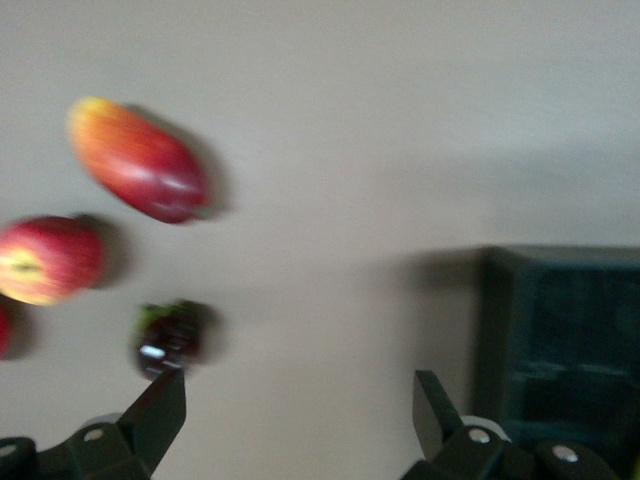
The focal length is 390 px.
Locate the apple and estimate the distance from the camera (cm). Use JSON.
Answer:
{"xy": [44, 259], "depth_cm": 28.8}

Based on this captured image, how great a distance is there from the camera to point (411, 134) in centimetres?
31.4

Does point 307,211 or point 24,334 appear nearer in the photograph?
point 307,211

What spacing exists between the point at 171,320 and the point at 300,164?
0.552ft

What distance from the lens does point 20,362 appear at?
37.7 cm

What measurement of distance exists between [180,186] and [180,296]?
0.12 m

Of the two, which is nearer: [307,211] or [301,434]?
[307,211]

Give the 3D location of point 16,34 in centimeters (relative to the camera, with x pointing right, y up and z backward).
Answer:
(-25.3, 17.3, -31.9)

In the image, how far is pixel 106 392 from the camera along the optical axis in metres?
0.38

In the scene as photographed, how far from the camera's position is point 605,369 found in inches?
13.32

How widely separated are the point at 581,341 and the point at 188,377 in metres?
0.36

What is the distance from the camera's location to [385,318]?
345mm

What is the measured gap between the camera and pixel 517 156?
31.2cm

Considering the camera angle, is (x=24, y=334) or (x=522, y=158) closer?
(x=522, y=158)

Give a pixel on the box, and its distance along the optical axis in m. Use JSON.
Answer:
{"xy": [559, 330], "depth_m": 0.334}

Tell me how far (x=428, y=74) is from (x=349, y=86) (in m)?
0.06

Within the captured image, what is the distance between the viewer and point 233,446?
379 millimetres

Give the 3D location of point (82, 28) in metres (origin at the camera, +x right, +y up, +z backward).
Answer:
(-0.197, 0.177, -0.315)

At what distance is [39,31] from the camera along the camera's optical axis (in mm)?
317
